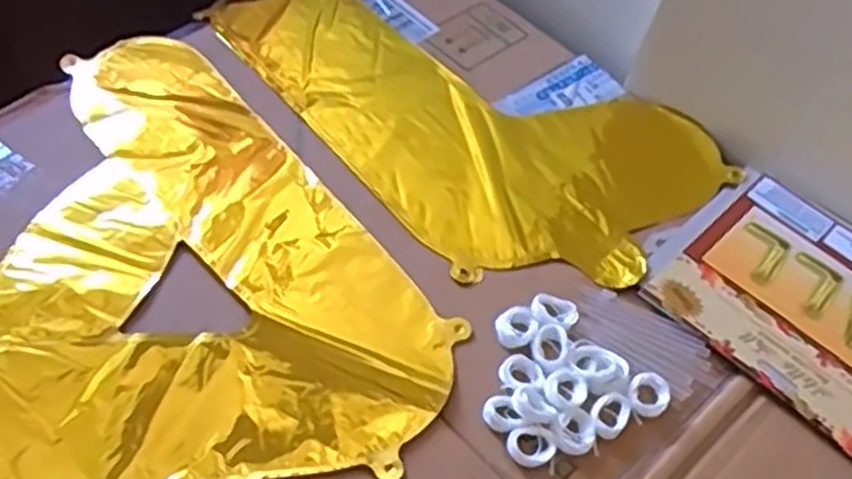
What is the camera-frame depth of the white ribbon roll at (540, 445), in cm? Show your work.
Edges: (505, 446), (557, 446)
Actual size across the view ~ 2.9 cm
Size in pixels = 557 - 505 = 52 px
Focal length ~ 830 px
Depth = focal length * actual size / size in pixels = 830 * 2.9 / 52 = 46.3 cm
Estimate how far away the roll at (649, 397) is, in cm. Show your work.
Edges: (649, 372), (649, 418)
Actual size across the view ~ 2.8 cm
Size in pixels = 418 - 372 = 46 px
Depth = focal length * actual size / size in pixels = 830 * 2.8 / 46 = 50.5 cm
